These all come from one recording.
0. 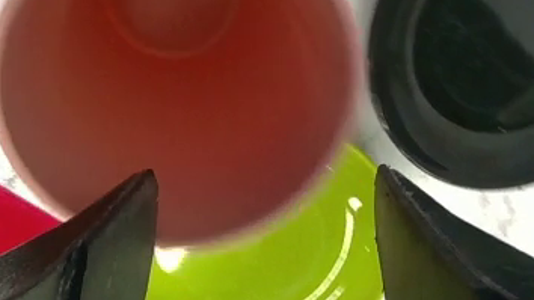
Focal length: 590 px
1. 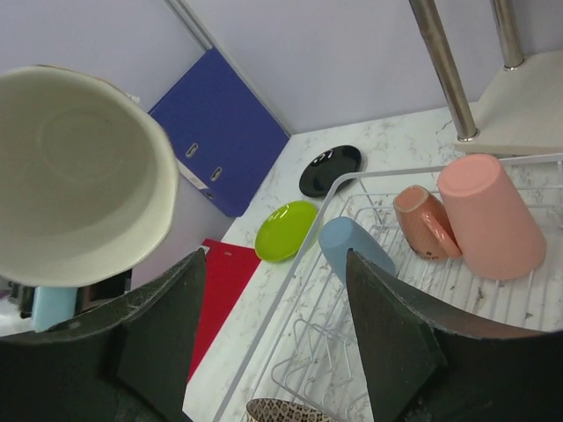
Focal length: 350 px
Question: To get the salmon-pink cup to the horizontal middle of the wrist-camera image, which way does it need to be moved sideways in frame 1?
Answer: Left

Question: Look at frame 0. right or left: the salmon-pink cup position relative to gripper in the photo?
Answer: Left

